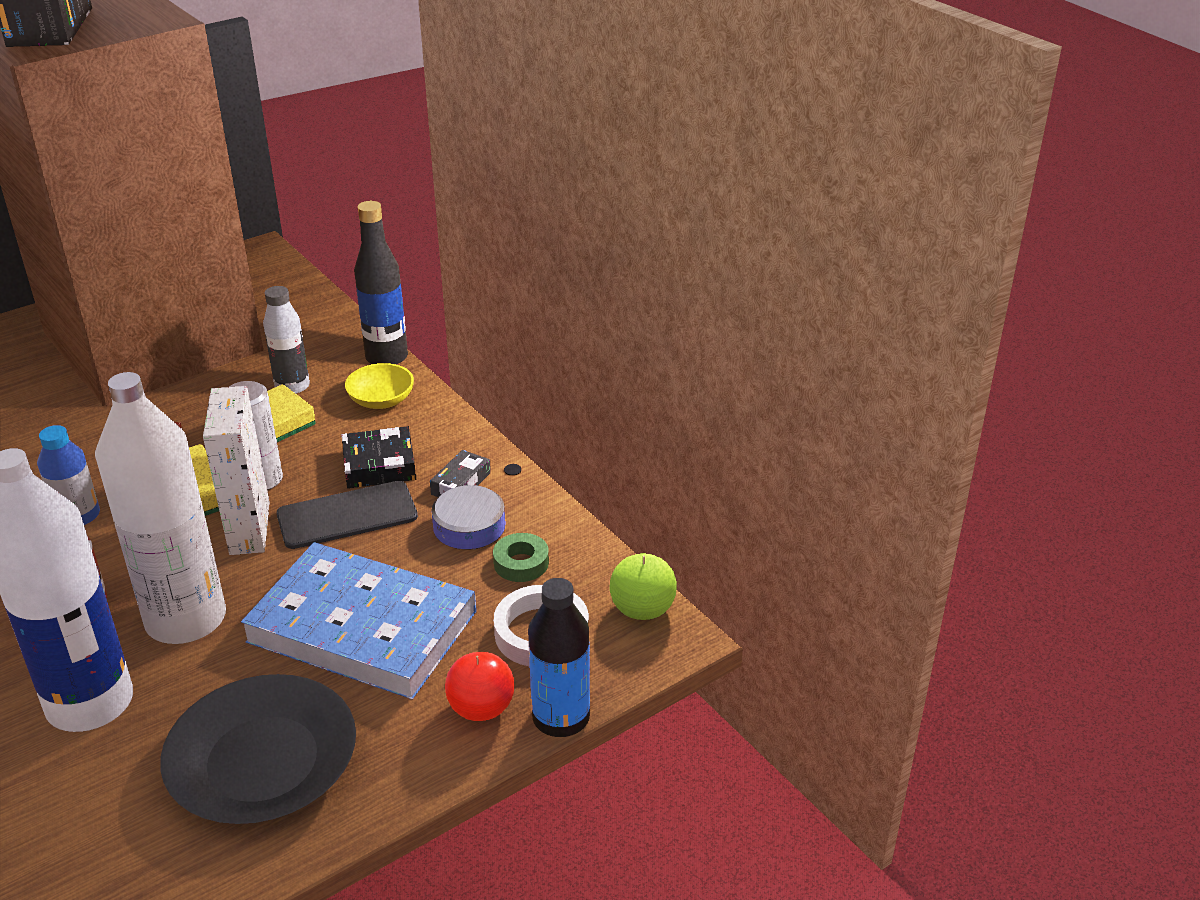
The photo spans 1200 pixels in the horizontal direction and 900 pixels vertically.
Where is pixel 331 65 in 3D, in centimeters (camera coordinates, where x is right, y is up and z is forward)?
(-84.9, 121.6, 426.7)

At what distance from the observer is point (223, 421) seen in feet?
4.855

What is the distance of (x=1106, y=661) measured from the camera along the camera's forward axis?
7.505 feet

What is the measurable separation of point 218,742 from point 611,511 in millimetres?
1016

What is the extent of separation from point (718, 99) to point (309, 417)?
0.657 metres

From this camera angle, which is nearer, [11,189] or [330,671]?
[330,671]

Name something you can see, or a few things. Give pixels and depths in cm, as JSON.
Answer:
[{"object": "bottle", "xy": [379, 291], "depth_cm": 180.6}, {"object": "box", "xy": [237, 469], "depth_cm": 149.1}]

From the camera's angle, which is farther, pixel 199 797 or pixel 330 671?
pixel 330 671

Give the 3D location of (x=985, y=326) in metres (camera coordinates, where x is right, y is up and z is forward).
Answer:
(0.402, 0.129, 1.407)

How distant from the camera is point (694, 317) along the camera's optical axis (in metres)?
1.843

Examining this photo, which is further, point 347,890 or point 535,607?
point 347,890

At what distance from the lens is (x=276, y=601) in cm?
145.6

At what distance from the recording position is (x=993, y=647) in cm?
231.4

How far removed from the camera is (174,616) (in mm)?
1425

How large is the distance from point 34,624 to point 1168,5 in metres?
4.432

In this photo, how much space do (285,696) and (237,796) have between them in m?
0.121

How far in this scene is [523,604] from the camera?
4.851 ft

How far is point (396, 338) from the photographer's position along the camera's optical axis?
185.9cm
